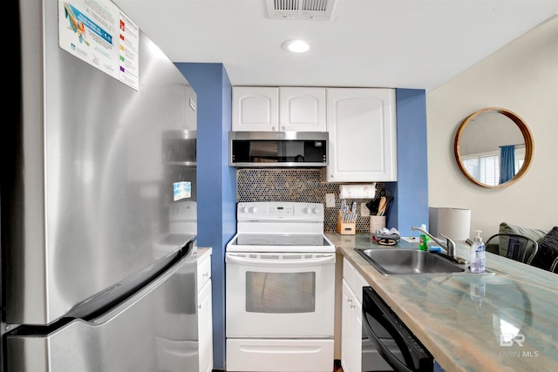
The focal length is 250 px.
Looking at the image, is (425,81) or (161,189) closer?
(161,189)

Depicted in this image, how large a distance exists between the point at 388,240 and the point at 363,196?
48 cm

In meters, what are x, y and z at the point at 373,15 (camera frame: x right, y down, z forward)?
(0.47, -0.86, 1.27)

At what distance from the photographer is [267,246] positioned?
183 cm

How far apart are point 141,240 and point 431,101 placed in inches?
119

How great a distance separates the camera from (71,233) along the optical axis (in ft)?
1.37

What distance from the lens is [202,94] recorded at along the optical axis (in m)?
1.79

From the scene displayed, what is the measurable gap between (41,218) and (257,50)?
5.07 ft

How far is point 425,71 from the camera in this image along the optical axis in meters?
1.89

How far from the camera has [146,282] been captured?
2.18ft

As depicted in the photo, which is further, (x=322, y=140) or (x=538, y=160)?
(x=538, y=160)

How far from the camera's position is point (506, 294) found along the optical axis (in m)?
1.00

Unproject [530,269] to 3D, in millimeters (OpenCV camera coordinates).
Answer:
(1304, 434, 1312)

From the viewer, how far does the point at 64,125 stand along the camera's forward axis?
0.41 meters

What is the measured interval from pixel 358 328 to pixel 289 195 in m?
1.27

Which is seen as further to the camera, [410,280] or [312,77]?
[312,77]

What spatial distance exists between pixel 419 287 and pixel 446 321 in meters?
0.28

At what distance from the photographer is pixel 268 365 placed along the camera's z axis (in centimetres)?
180

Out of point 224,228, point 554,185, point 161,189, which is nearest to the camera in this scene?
point 161,189

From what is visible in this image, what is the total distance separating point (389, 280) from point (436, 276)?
0.25 m

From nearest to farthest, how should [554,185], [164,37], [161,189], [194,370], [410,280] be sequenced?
[161,189]
[194,370]
[410,280]
[164,37]
[554,185]

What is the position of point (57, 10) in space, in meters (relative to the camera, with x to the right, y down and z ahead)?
(-0.35, -0.27, 0.39)

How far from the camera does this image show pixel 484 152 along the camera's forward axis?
2.64m
